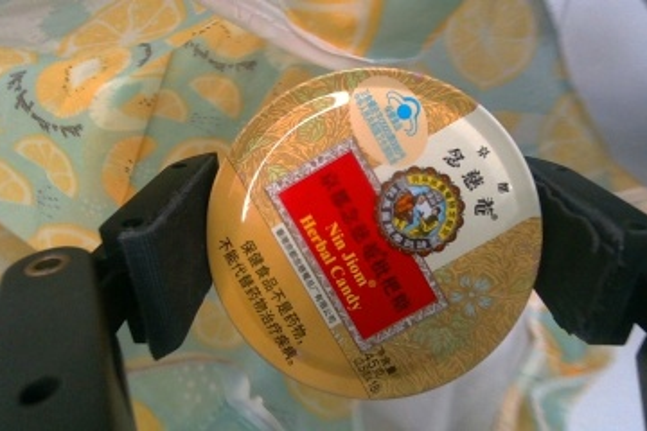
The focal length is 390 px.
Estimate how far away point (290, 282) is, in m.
0.074
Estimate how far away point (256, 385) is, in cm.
18.0
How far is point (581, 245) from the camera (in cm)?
7.0
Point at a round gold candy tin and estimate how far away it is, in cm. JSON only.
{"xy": [376, 218], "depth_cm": 7.2}
